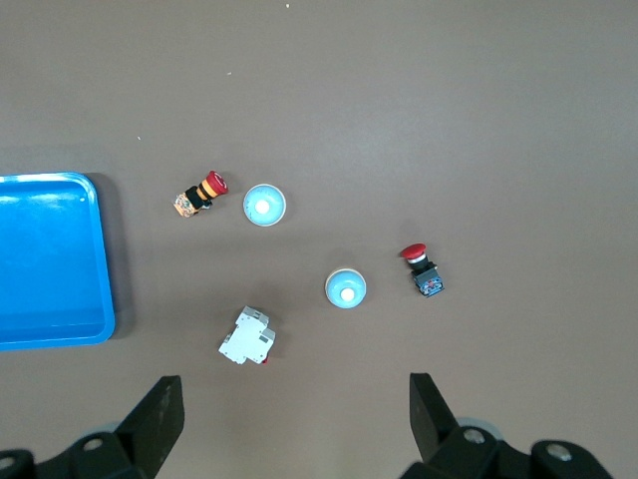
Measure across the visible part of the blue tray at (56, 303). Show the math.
Physical size ~ 26.0 cm
Edges: (50, 174), (57, 346)
Size in pixels = sqrt((57 - 50)**2 + (346 - 174)**2) = 172 px
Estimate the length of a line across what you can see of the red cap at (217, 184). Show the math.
Physical size ~ 3.5 cm
Edges: (209, 173), (224, 193)
Size in pixels = sqrt((224 - 209)**2 + (193 - 173)**2) = 25 px
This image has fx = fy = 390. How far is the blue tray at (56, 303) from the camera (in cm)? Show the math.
Depth = focal length * physical size / size in pixels = 390 * 26.0 / 172 = 59.0 cm
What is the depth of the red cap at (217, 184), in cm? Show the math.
Depth = focal length * physical size / size in pixels = 390 * 3.5 / 25 = 54.6 cm
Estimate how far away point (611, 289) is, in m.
0.626
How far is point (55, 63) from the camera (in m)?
0.561
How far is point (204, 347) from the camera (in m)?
0.629
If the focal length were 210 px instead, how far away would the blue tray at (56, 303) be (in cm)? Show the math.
Depth = focal length * physical size / size in pixels = 210 * 26.0 / 172 = 31.7 cm
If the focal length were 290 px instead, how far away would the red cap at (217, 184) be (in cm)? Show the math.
Depth = focal length * physical size / size in pixels = 290 * 3.5 / 25 = 40.6 cm
